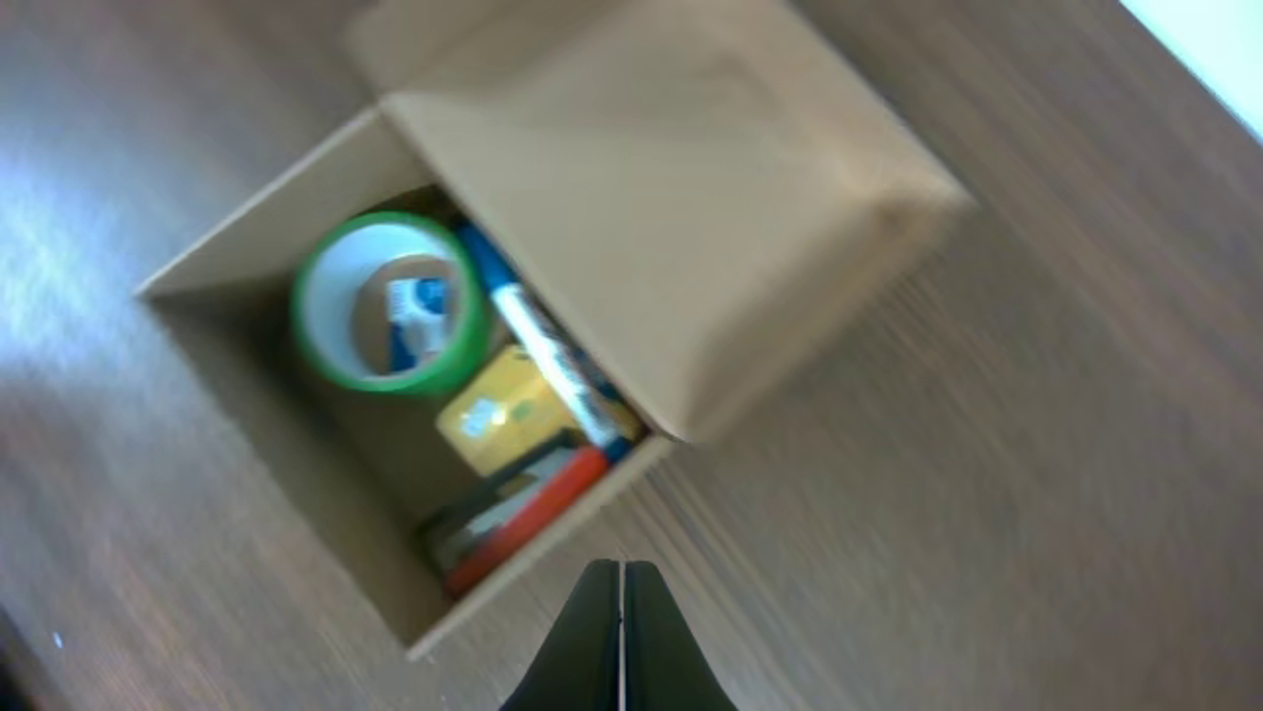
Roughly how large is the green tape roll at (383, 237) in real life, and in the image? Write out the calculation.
Physical span ≈ 9.5 cm
Edges: (293, 303), (486, 303)
Span in pixels = 486 − 293 = 193 px
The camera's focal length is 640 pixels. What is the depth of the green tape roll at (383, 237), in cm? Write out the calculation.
Distance = focal length × physical span ÷ span in pixels = 640 × 9.5 ÷ 193 = 31.5 cm
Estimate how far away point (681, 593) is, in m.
0.344
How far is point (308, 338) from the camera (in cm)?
31.2
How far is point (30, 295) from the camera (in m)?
0.370
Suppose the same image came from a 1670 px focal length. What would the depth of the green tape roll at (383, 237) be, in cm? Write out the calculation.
Distance = focal length × physical span ÷ span in pixels = 1670 × 9.5 ÷ 193 = 82.2 cm
